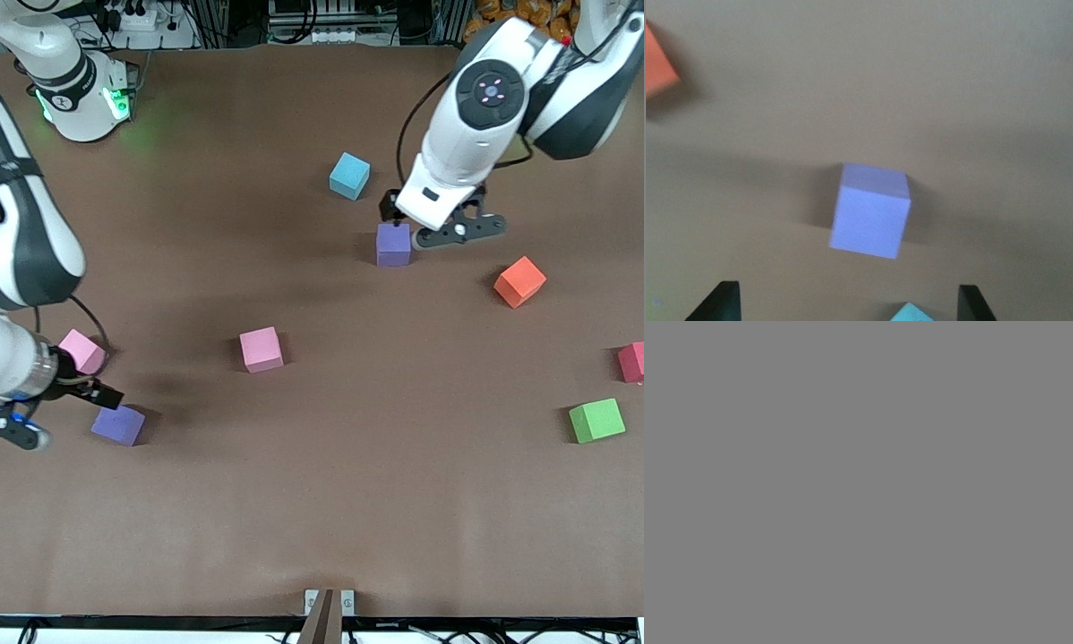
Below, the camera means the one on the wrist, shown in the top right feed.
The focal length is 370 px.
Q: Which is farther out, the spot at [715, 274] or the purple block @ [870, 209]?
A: The spot at [715, 274] lies farther out.
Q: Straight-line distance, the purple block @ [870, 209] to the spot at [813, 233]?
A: About 10.4 centimetres.
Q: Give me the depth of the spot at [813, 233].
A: Looks like 38.7 centimetres.
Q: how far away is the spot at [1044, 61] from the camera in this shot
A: Looks like 32.7 centimetres.
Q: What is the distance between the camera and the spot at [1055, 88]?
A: Roughly 33.4 centimetres from the viewpoint.
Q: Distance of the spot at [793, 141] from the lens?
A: That's 35.7 centimetres.
